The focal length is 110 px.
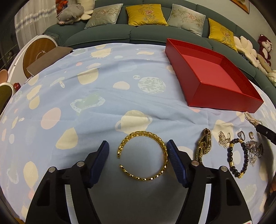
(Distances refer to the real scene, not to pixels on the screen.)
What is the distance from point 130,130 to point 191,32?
1212mm

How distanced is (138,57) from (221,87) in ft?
0.703

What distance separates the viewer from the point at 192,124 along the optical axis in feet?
0.453

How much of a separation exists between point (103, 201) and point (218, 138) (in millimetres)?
172

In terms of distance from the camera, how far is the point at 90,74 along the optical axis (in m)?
0.200

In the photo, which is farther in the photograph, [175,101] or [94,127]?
[175,101]

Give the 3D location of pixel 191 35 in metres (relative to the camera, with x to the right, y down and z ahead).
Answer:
(0.464, -0.711, 0.662)

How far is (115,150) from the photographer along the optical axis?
4.50 inches

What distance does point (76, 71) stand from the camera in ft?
0.710

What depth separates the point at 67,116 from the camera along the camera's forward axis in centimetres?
14.0

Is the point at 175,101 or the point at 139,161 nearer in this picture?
the point at 139,161

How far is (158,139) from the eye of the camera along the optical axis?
122 mm

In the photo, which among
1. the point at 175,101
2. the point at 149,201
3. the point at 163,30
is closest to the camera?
the point at 149,201

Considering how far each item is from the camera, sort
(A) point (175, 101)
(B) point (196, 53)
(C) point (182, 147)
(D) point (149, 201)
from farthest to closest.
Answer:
(B) point (196, 53)
(A) point (175, 101)
(C) point (182, 147)
(D) point (149, 201)

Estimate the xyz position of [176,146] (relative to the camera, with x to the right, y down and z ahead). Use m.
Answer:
(0.037, 0.031, 0.099)

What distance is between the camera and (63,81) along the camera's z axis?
183 mm

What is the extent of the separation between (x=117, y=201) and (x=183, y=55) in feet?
1.279

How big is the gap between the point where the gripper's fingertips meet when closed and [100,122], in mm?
56

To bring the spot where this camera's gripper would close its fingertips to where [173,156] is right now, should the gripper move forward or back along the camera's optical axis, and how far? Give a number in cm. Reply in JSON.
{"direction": "back", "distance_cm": 3.8}

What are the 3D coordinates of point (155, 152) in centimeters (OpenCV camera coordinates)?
(2.0, 4.1, 11.5)

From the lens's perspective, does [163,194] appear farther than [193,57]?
No

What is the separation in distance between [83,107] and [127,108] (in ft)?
0.224

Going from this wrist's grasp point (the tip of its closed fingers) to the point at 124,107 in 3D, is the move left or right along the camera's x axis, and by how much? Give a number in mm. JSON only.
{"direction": "left", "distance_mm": 20}

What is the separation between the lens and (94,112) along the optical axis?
0.471 feet

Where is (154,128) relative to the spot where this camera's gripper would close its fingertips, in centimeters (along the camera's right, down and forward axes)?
(2.0, -1.8, 0.2)

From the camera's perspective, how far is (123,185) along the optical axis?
92 millimetres

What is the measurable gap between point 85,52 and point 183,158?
40.2 cm
